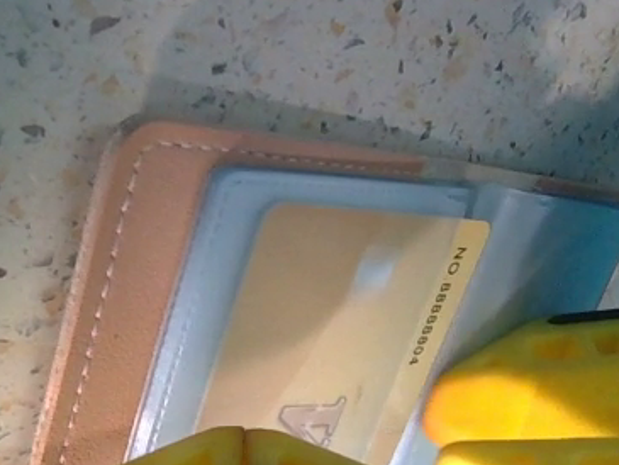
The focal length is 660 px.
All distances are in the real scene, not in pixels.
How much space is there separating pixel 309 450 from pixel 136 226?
0.115 ft

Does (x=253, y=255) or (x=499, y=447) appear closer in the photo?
(x=253, y=255)

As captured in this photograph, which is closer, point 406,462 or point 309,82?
point 309,82

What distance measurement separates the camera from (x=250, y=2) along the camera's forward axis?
85mm

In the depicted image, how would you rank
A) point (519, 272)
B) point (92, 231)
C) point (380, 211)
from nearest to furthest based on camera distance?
1. point (92, 231)
2. point (380, 211)
3. point (519, 272)

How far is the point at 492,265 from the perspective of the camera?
5.45 inches

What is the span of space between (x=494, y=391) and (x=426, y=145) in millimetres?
56

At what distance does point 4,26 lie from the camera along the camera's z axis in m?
0.066

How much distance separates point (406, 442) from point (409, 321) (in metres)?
0.035

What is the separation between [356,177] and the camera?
101 mm

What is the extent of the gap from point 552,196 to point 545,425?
0.158 feet

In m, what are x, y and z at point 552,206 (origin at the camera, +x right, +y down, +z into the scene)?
(0.051, -0.006, 0.147)

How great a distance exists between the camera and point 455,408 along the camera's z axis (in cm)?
14.6

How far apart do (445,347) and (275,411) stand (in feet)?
0.145

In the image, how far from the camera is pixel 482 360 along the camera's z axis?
14.8 cm

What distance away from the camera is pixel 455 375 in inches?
5.69

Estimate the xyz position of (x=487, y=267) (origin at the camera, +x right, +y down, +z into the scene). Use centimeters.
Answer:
(3.5, 0.7, 13.7)

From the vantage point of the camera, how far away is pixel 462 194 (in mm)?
120

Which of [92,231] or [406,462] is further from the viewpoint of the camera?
[406,462]

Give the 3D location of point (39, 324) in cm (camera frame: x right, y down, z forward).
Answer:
(-3.6, 1.2, 8.4)

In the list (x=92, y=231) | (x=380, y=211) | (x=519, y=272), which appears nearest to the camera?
(x=92, y=231)

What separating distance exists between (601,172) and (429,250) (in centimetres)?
7.8

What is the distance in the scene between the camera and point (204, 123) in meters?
0.088
